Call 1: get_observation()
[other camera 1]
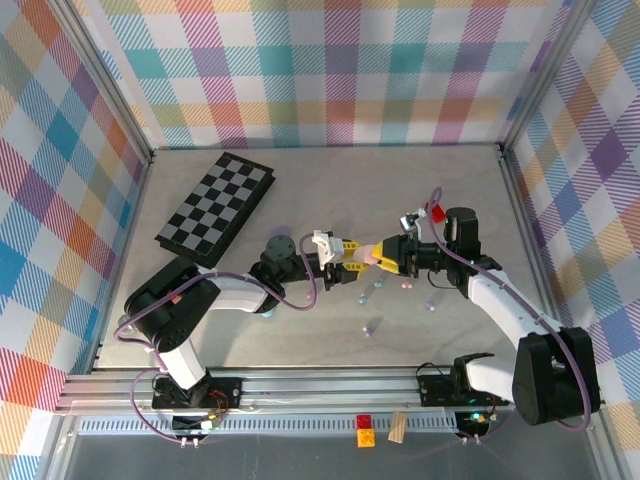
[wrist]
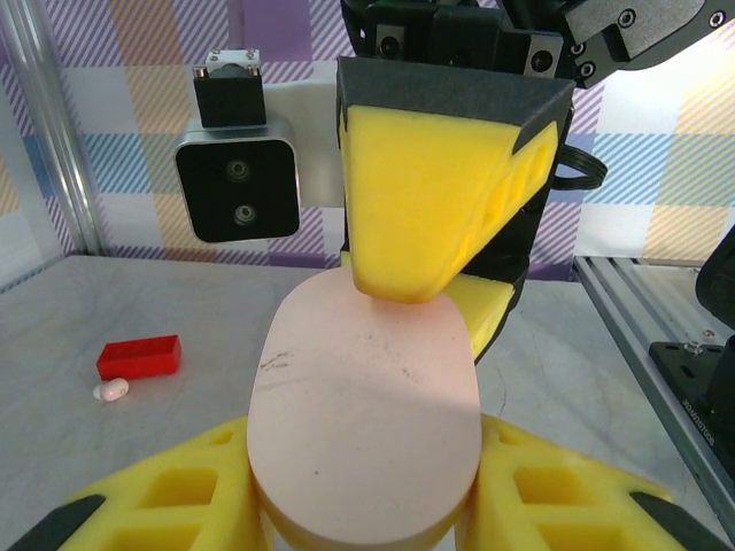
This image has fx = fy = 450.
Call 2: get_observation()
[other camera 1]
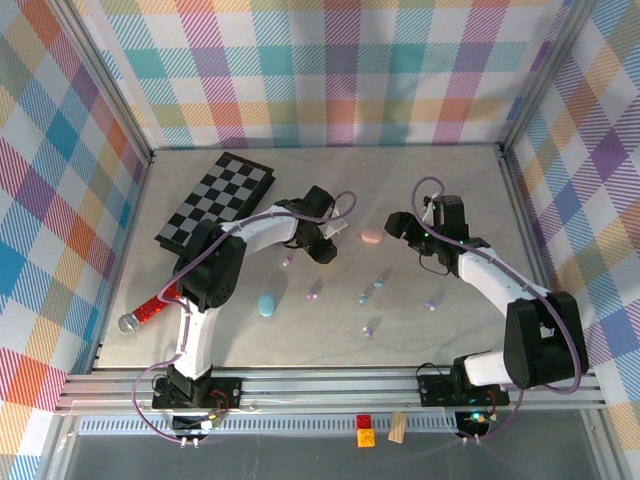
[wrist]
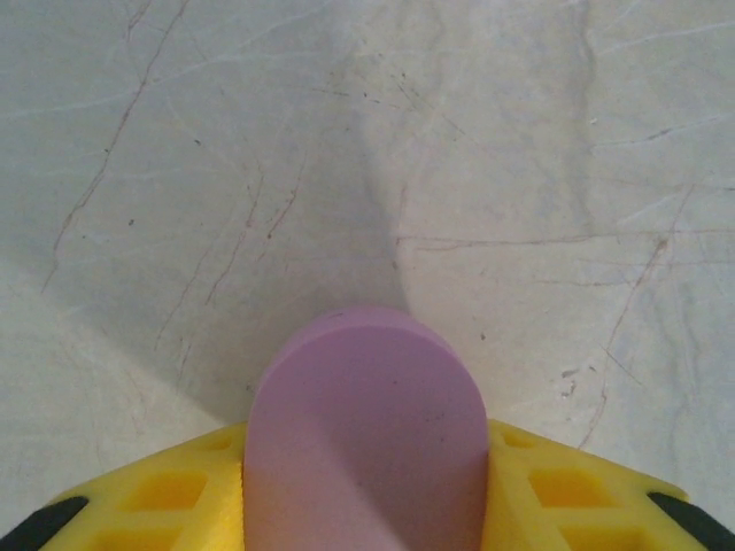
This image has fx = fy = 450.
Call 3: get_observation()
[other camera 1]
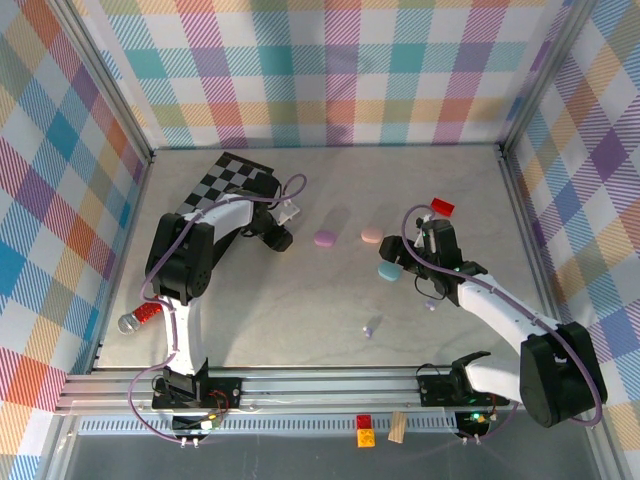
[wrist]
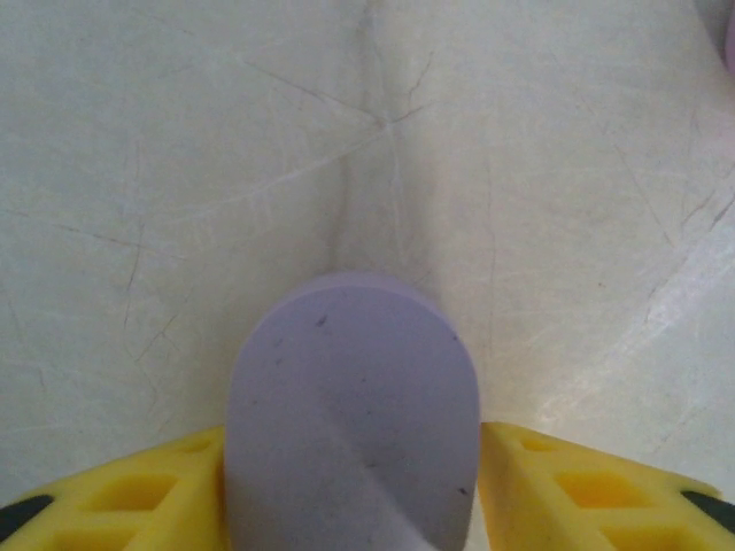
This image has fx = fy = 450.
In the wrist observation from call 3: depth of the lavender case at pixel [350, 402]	67 millimeters
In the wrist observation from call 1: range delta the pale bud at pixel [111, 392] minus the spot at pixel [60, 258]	-309 millimeters
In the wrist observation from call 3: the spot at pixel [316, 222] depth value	89 millimeters
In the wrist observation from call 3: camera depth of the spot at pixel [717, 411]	96 millimeters
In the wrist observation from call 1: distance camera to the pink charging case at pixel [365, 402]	75 millimeters
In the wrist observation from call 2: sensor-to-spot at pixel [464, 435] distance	71 millimeters
